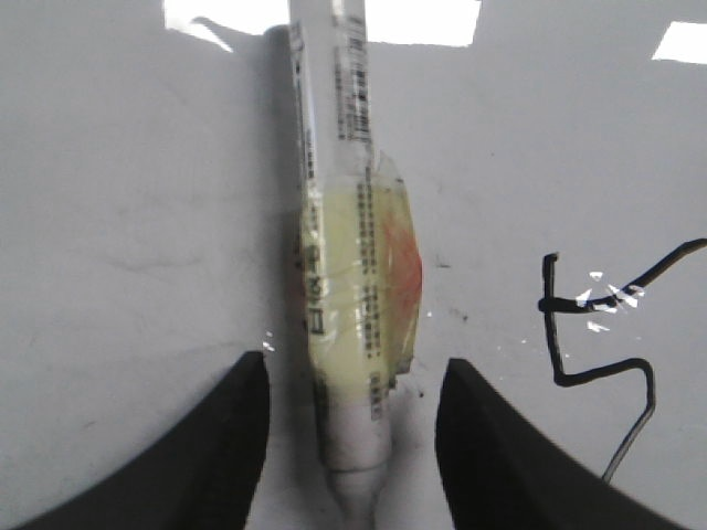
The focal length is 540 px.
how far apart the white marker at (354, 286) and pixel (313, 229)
1.3cm.

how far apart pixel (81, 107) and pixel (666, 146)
14.6cm.

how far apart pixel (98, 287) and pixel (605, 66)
13.4cm.

